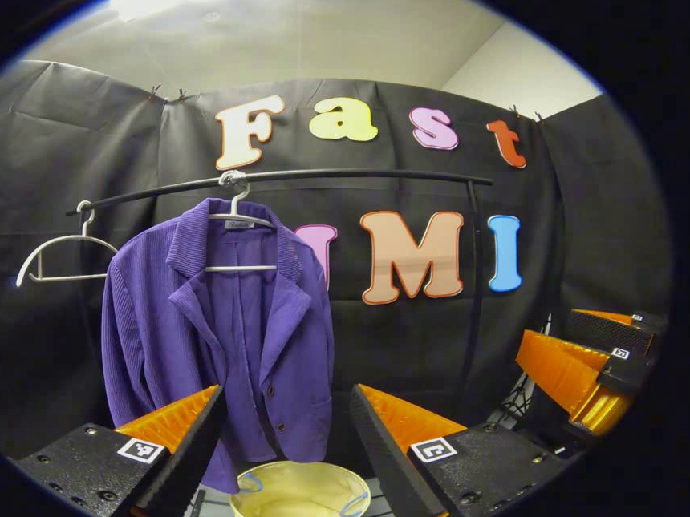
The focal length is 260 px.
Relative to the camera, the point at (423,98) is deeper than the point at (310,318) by 32.3 centimetres.
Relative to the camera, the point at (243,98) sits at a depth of 74.7 centimetres.
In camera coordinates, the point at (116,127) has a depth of 48.0 centimetres.
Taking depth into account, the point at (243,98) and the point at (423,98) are 67.5 centimetres apart.
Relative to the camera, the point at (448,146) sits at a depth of 76.0 centimetres.
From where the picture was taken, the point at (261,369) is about 39.4 centimetres away.
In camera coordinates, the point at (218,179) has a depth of 36.9 centimetres.
